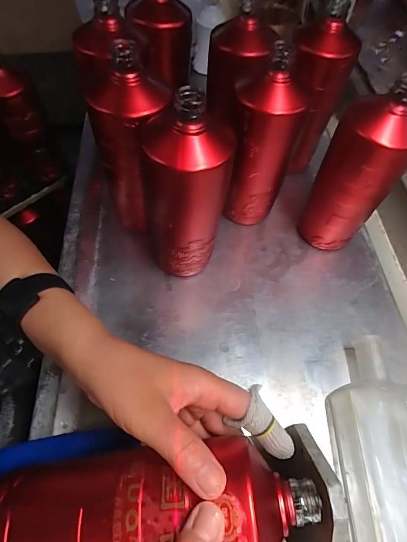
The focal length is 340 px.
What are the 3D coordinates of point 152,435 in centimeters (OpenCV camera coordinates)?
(-3.0, 9.6, 19.7)

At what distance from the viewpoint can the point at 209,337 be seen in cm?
38.5

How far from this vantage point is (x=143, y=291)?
40.9 centimetres

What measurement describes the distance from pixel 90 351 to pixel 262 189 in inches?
10.86

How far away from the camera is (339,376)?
377mm

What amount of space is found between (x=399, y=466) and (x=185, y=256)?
0.276 m

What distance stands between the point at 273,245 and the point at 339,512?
312mm

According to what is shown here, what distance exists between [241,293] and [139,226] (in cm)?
15.2

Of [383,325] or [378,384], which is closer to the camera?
[378,384]

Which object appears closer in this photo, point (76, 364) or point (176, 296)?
point (76, 364)

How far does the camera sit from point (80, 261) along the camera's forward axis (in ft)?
1.379

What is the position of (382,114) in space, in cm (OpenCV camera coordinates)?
(16.9, -14.7, 32.0)

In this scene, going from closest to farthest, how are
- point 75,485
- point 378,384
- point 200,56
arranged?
point 75,485, point 378,384, point 200,56

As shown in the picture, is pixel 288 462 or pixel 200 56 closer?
pixel 288 462

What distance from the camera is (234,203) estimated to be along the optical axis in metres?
0.437

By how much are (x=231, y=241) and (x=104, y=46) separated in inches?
10.25

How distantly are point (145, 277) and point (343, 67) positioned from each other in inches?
13.53

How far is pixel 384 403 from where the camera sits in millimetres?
316

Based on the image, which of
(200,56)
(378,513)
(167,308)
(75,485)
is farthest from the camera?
(200,56)

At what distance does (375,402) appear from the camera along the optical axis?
316 millimetres

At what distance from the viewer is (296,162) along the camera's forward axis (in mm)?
516

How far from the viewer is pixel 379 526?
10.60 inches

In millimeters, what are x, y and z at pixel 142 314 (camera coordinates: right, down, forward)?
(-71, 51, 395)
